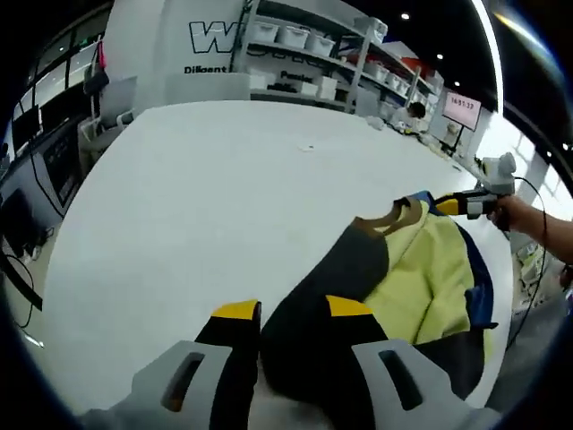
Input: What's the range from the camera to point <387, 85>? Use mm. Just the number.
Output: 2206
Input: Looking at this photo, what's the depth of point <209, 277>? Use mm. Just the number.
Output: 145
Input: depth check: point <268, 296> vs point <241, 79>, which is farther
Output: point <241, 79>
